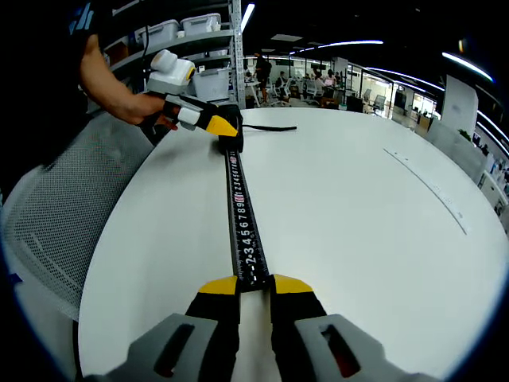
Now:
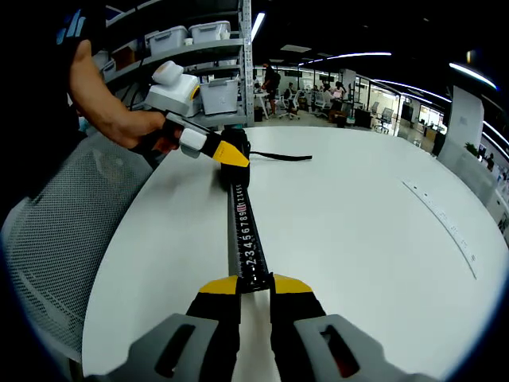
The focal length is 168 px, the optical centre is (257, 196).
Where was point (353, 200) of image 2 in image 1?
[334, 159]
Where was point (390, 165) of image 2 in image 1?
[373, 137]
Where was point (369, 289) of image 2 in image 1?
[352, 221]
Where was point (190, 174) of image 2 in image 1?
[189, 146]
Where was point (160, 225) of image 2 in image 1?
[164, 183]
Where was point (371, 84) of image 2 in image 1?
[363, 72]
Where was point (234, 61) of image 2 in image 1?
[224, 51]
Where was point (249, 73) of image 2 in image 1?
[240, 62]
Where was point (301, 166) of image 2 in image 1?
[287, 136]
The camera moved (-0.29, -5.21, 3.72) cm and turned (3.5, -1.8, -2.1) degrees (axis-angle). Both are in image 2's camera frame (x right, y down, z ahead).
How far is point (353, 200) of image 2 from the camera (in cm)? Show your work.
Match in image 1: (334, 159)
Lens distortion: too large to triangulate
Estimated depth ≈ 23.8 cm
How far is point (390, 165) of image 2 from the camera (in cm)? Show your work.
Match in image 1: (373, 137)
Lens distortion: too large to triangulate
Estimated depth ≈ 35.4 cm
